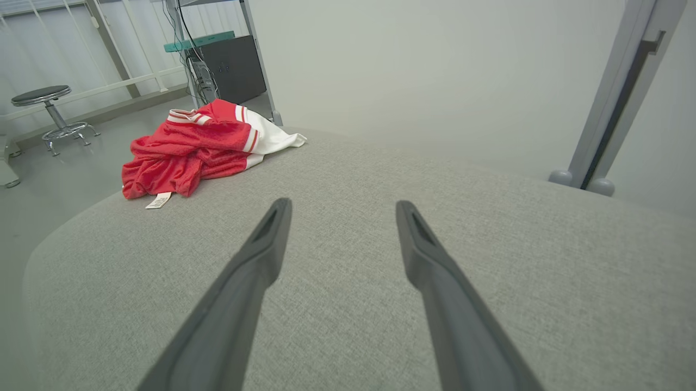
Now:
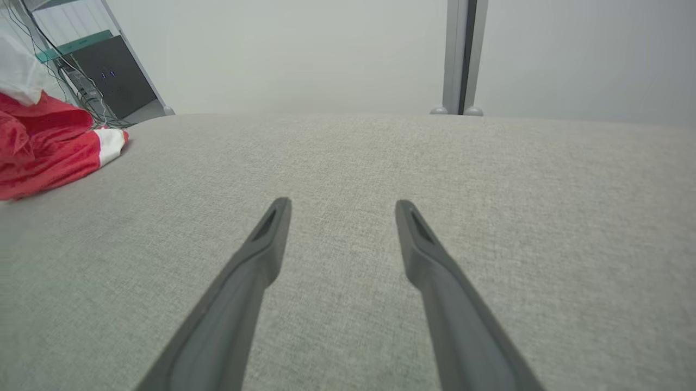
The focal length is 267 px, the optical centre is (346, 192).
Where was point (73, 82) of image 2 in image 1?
[194, 71]
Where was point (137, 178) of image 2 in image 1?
[284, 192]
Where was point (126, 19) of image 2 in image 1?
[264, 30]
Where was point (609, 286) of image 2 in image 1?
out of view
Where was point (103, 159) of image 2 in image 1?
[249, 163]
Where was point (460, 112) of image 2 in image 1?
[584, 180]
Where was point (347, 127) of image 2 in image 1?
[493, 188]
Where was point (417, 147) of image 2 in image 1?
[589, 236]
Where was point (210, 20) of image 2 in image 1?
[341, 45]
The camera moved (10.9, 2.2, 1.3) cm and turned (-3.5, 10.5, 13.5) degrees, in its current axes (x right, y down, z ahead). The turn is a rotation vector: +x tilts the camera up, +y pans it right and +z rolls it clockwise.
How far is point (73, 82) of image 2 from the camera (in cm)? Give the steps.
In image 1: (194, 71)
Lens distortion: too large to triangulate
Estimated depth ≈ 143.2 cm
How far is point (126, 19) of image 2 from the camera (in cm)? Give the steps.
In image 1: (264, 30)
Lens distortion: too large to triangulate
Estimated depth ≈ 77.7 cm
